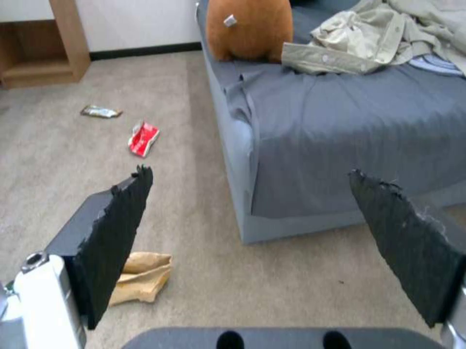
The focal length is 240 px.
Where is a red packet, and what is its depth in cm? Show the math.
Location: (144, 136)
Endpoints: (134, 153), (149, 124)
Size in the image = sqrt((149 - 134)**2 + (153 - 124)**2) = 33 px
Physical size ~ 14.6 cm
Distance = focal length * physical size / size in the image = 240 * 14.6 / 33 = 106.2 cm
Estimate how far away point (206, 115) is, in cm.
121.1
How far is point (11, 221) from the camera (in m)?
0.763
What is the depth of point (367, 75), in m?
0.671
